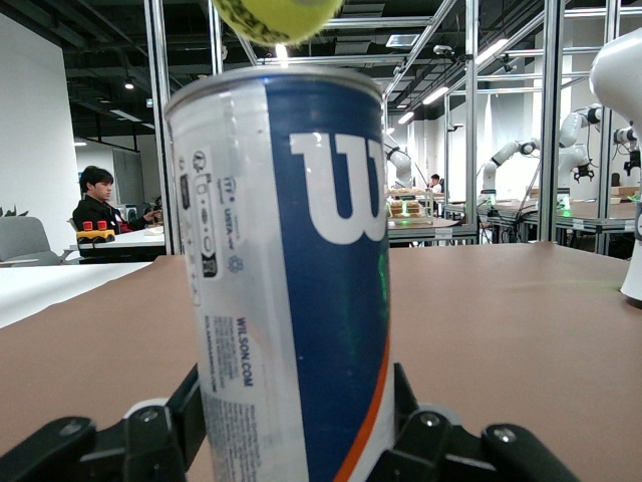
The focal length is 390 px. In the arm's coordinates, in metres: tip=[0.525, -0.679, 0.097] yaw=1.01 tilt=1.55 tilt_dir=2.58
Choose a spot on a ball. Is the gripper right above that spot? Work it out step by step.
Ball: at (278, 15)
Where the gripper would land: below the image
Offset right in the image ≈ 0.000 m
Offset up in the image ≈ 0.011 m
Image right, in the arm's axes = (cos(yaw), sin(yaw)) = (cos(1.01), sin(1.01)) = (0.532, 0.847)
Image up, in the arm's axes = (-sin(yaw), cos(yaw)) = (-0.847, 0.532)
Move = offset right × image right + offset up × image up = 0.000 × (0.532, 0.847) + 0.011 × (-0.847, 0.532) = (-0.009, 0.006) m
Target = tip + move = (0.525, -0.679) + (-0.009, 0.006) = (0.516, -0.673) m
Distance to move = √((-0.009)² + 0.006²) = 0.011 m
Lined up (within 0.02 m)? 0.011 < 0.02, so yes
